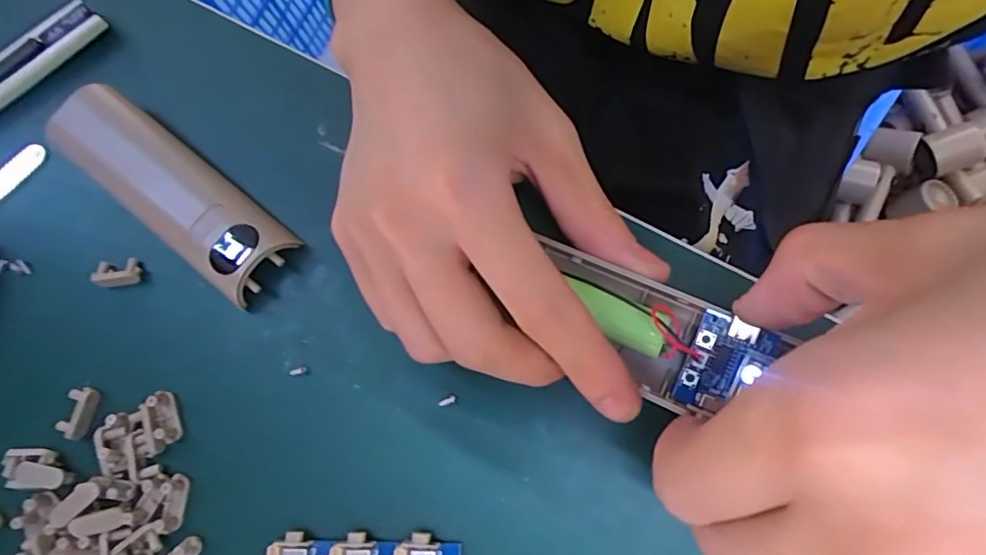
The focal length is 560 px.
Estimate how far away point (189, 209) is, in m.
0.207
